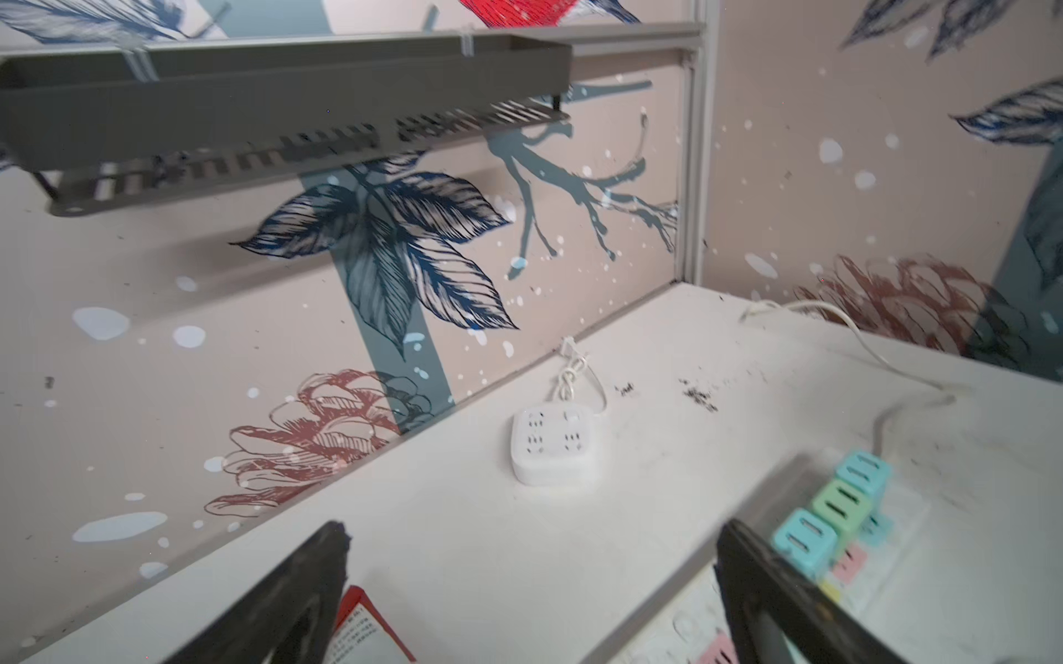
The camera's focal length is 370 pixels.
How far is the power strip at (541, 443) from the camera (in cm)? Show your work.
Actual span ≈ 9.2 cm
Opposite edges: (510, 446), (593, 440)
Span in pixels = √((593 − 510)² + (446 − 440)²) = 83 px
Distance = focal length × actual span / span in pixels = 370 × 9.2 / 83 = 41.0 cm
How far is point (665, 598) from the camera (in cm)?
29.9
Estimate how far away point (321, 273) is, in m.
0.438
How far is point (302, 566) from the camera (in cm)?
7.7
